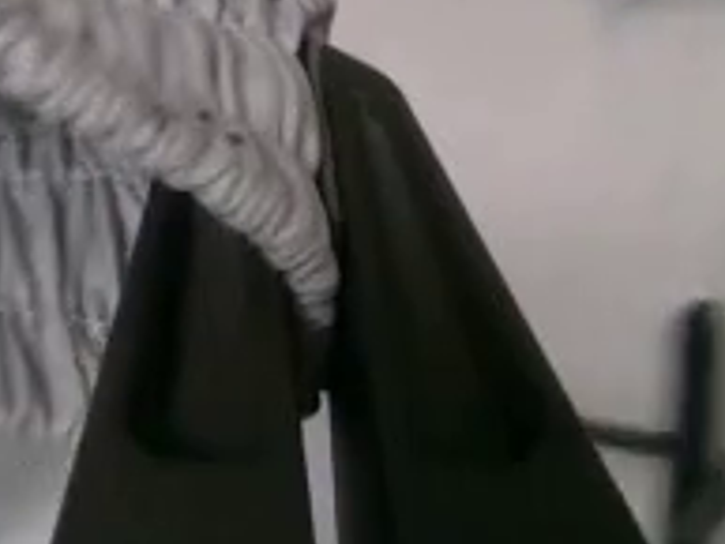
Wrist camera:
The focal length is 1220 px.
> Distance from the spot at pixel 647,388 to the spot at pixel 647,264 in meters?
0.117
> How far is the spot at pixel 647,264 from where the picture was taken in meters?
1.144
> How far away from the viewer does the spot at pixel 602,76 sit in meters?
1.231
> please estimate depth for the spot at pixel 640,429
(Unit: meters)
1.076
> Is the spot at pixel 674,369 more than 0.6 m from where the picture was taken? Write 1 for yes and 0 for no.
1
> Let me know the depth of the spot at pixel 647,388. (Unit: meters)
1.093
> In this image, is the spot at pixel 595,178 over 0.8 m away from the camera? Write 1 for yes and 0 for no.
1
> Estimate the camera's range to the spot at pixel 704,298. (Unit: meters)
1.129
